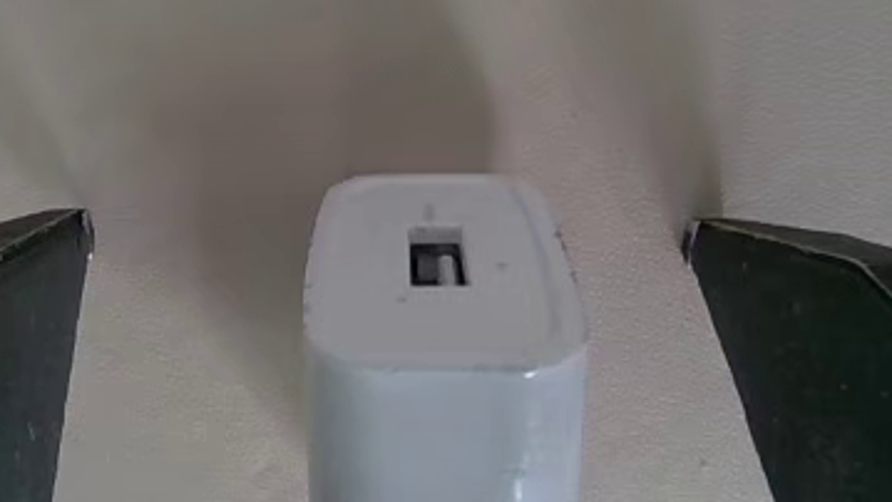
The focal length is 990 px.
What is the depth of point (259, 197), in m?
0.109
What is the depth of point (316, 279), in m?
0.082
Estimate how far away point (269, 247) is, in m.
0.111
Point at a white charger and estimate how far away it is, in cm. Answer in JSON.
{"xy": [448, 336], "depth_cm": 7.5}
